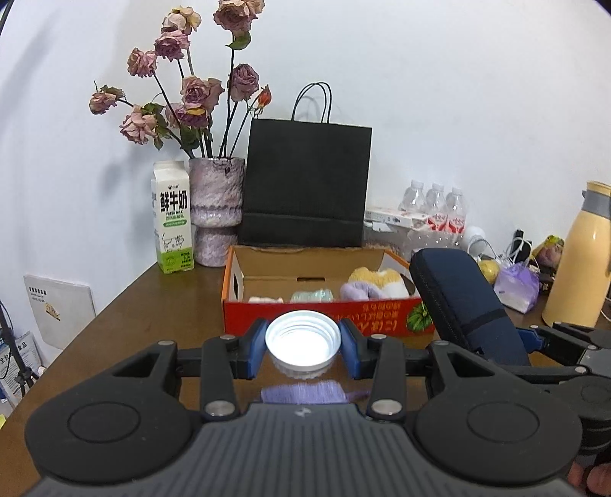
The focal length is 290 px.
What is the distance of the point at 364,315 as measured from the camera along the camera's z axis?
1.218ft

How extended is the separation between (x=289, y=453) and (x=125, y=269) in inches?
34.23

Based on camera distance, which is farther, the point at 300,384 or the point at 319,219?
the point at 319,219

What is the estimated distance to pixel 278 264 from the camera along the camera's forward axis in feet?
1.852

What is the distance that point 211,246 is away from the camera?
23.65 inches

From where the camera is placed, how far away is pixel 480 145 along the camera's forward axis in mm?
645

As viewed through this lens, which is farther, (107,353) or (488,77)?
(488,77)

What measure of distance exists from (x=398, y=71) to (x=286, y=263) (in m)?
0.553

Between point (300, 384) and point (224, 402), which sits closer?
point (224, 402)

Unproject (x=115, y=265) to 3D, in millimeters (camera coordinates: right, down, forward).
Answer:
(-573, 32, 728)

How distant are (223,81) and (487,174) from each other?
0.751m

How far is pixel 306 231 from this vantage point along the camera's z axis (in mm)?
595

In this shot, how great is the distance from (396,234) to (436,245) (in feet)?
0.505

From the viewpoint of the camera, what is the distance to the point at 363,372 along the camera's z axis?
0.102m

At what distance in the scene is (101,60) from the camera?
1.730 feet

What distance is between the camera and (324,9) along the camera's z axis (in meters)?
0.526

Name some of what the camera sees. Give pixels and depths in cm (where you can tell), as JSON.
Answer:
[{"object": "purple knit pouch", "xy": [301, 392], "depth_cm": 27.7}, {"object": "black paper bag", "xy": [305, 183], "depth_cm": 56.8}, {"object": "milk carton", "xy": [172, 221], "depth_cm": 53.4}, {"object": "red cardboard box", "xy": [325, 309]}, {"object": "white screw lid", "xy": [302, 341], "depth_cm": 12.9}, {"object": "yellow thermos", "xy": [576, 260]}]

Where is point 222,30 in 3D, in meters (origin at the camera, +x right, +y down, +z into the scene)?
(-0.207, -0.568, 0.537)
